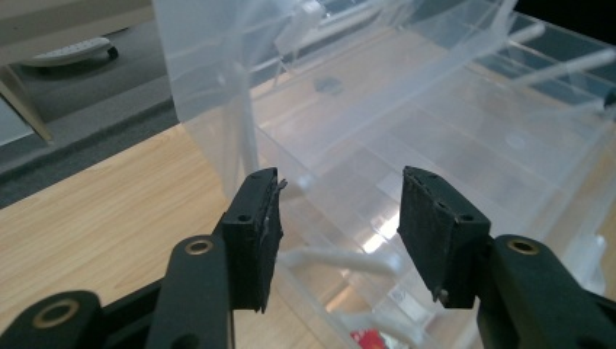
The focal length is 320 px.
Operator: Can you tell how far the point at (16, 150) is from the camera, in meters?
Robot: 1.234
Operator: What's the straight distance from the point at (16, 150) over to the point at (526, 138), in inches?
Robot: 65.3
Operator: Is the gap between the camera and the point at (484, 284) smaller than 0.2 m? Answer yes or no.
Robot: yes
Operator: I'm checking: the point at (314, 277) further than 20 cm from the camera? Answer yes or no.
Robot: yes
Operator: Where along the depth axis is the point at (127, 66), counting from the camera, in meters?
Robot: 1.639
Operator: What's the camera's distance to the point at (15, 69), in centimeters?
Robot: 162.1
